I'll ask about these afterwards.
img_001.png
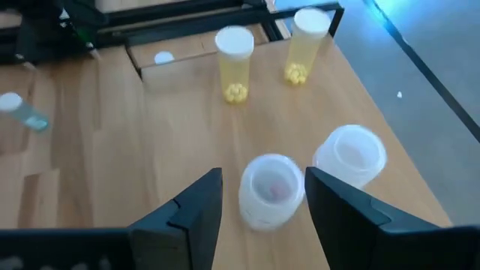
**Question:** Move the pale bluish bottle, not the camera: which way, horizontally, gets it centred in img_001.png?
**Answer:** Right.

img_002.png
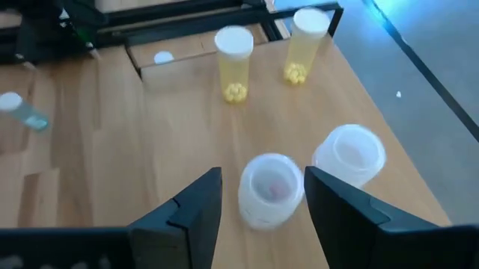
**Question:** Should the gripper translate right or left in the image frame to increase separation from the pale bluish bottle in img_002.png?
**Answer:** Right.

